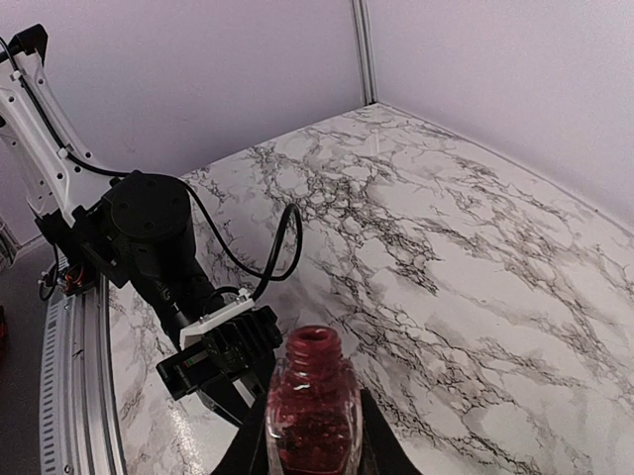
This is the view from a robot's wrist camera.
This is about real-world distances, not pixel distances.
A straight line from pixel (206, 401) to pixel (454, 300) would be 27.5 centimetres long.
Pixel (206, 401) sits 23.6 centimetres from the camera.
The camera's distance to pixel (467, 255) comes out to 39.9 centimetres.
The depth at pixel (226, 214) is 56.4 centimetres.
Comparing pixel (454, 300) with pixel (247, 299), the object at greater depth is pixel (454, 300).
The depth at pixel (383, 172) is 57.6 centimetres.
The camera's distance to pixel (365, 437) comes out to 6.9 centimetres.
